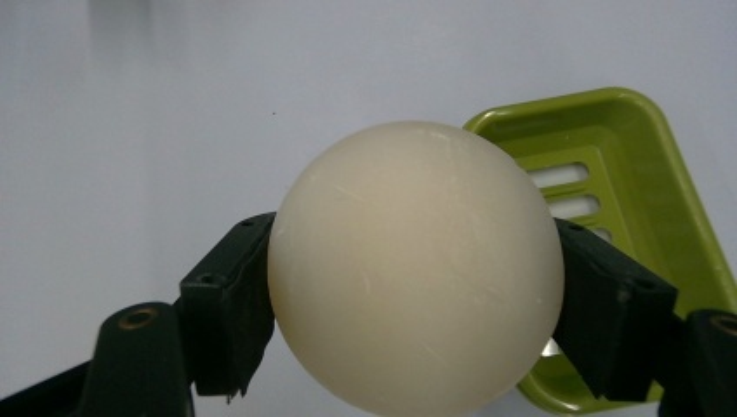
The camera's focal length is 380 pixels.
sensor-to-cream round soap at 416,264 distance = 7 cm
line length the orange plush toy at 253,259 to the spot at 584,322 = orange plush toy not visible
